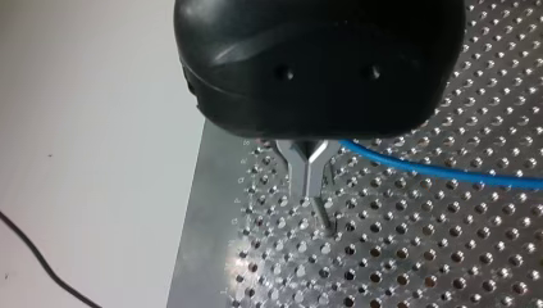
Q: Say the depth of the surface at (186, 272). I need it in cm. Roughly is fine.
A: 34 cm
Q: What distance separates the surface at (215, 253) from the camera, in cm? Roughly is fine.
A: 35 cm
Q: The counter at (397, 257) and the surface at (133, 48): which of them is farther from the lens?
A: The surface at (133, 48)
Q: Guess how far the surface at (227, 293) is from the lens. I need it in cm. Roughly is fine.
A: 33 cm
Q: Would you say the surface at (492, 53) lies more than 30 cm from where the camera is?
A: Yep
